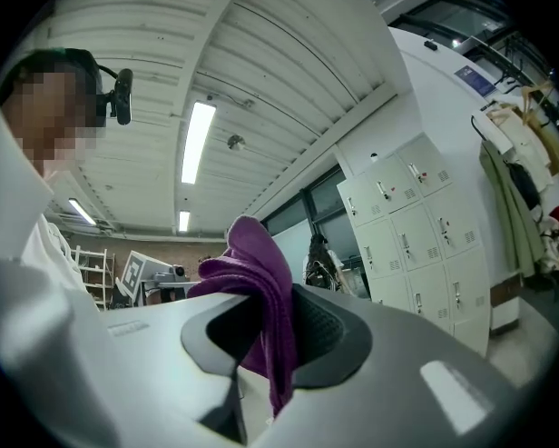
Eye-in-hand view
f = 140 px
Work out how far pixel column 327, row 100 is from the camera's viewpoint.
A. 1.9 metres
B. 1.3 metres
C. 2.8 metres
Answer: B. 1.3 metres
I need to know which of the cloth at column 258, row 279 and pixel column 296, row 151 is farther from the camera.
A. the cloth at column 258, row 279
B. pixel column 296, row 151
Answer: B. pixel column 296, row 151
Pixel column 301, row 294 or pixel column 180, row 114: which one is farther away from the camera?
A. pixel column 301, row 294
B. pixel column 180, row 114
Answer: B. pixel column 180, row 114
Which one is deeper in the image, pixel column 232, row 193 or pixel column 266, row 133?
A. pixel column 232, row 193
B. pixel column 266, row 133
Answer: A. pixel column 232, row 193
